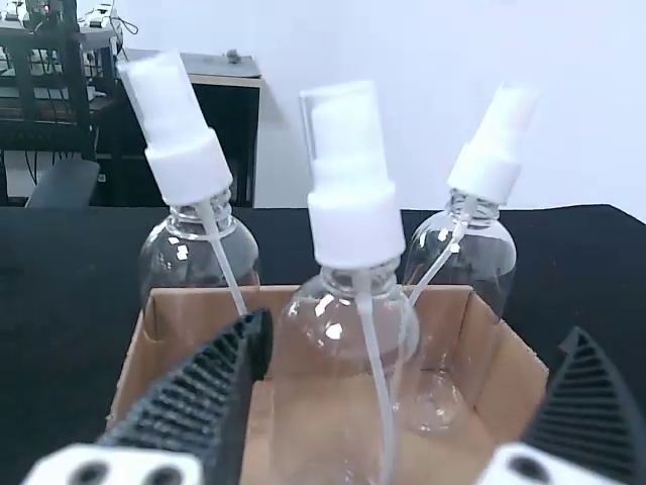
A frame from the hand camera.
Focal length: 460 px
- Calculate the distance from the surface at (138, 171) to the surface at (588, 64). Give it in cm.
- 130.1 centimetres.
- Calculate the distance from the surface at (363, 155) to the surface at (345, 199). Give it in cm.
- 1.0 centimetres.
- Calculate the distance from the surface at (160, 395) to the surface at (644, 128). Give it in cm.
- 55.4 centimetres.
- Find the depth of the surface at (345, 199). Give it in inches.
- 3.9 inches.
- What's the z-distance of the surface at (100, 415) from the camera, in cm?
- 18.5 centimetres.
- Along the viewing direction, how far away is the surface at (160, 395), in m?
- 0.092 metres.
